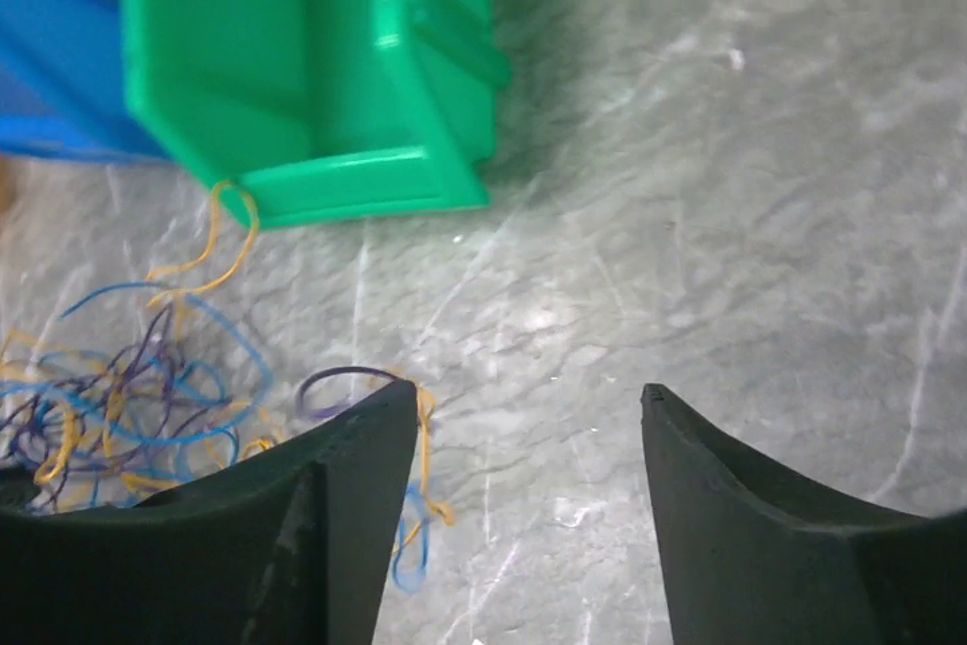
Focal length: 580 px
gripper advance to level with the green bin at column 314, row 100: 176 millimetres
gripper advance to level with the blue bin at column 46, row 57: 137 millimetres
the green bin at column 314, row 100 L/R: left
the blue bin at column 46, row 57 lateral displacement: 188 millimetres left
